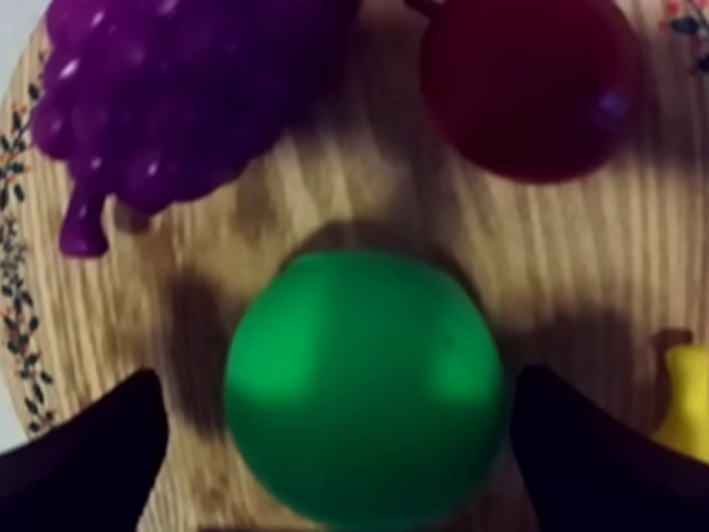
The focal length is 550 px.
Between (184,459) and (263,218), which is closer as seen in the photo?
(263,218)

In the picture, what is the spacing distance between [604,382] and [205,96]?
0.126m

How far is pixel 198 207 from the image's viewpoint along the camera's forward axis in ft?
0.546

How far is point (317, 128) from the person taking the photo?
0.498ft

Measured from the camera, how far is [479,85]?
0.104 m

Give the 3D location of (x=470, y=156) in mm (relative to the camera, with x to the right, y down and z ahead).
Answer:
(25, -23, 114)

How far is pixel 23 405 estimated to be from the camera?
197 mm

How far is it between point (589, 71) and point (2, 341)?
22.7 centimetres

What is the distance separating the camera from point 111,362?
0.605ft

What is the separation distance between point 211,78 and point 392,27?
5.4cm

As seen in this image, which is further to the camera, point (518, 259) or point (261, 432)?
point (518, 259)

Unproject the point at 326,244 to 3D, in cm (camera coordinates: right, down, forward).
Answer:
(-0.8, -0.6, 15.7)

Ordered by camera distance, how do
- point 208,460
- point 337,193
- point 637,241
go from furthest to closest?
point 208,460
point 337,193
point 637,241

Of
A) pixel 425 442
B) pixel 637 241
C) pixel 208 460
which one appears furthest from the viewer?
pixel 208 460

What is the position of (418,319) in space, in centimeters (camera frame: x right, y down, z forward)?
(1.2, 1.0, 10.7)

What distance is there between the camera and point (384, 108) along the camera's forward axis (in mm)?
145

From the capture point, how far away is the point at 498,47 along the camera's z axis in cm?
10.0

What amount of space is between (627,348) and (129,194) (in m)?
0.136

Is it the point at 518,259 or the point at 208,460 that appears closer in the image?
the point at 518,259

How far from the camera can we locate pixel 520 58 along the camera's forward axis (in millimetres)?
99

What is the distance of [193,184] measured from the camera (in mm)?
130

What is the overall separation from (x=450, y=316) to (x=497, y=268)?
4.0 cm

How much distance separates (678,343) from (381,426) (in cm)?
8.7
